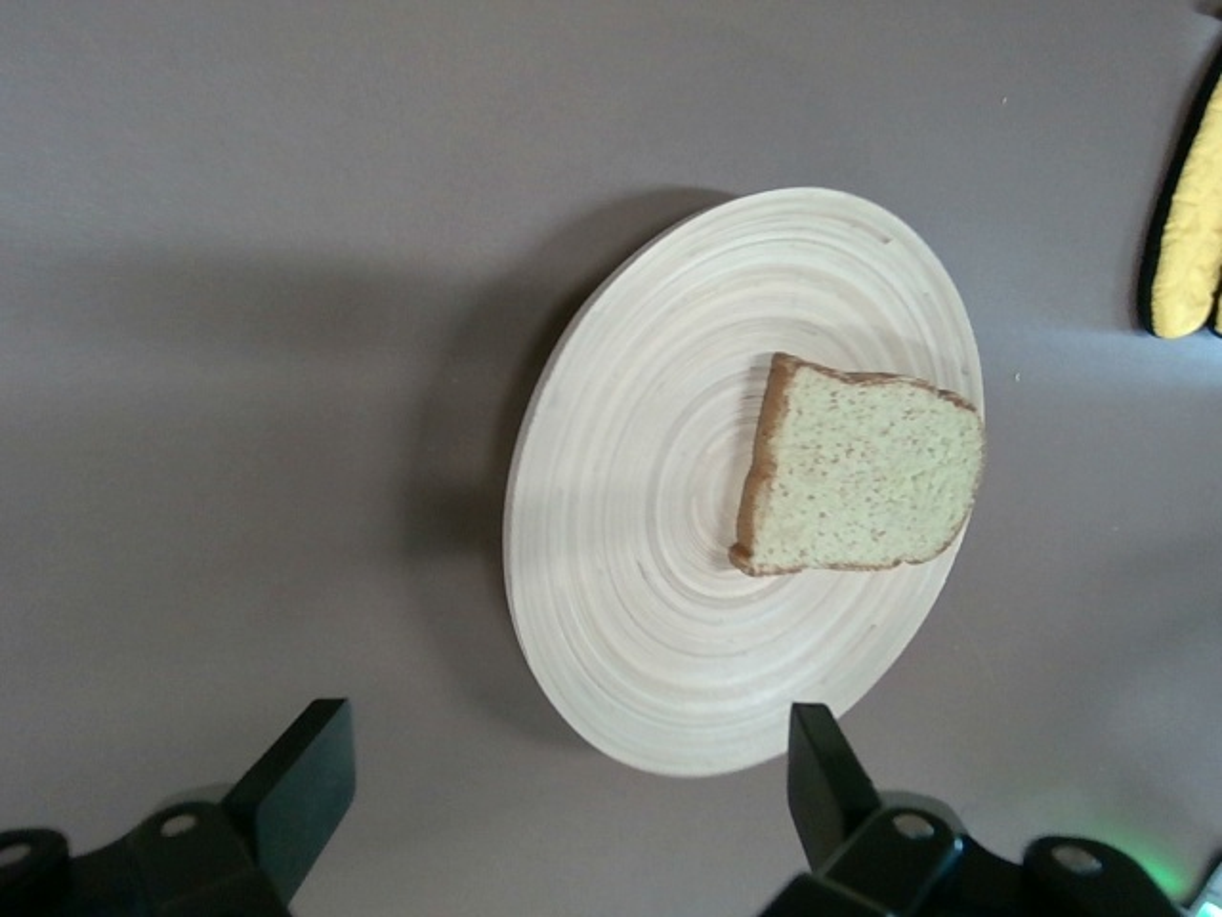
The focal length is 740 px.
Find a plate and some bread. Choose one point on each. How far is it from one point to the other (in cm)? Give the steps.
Plate: at (673, 658), depth ≈ 39.6 cm
Bread: at (867, 463), depth ≈ 40.5 cm
Difference across the image ≈ 15.0 cm
Depth difference = 40.5 − 39.6 = 0.9 cm
Total distance = √(difference across the image² + depth difference²) = √(15.0² + 0.9²) = 15.0 cm
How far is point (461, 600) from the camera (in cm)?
34.9
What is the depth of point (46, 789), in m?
0.279
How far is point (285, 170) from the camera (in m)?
0.270
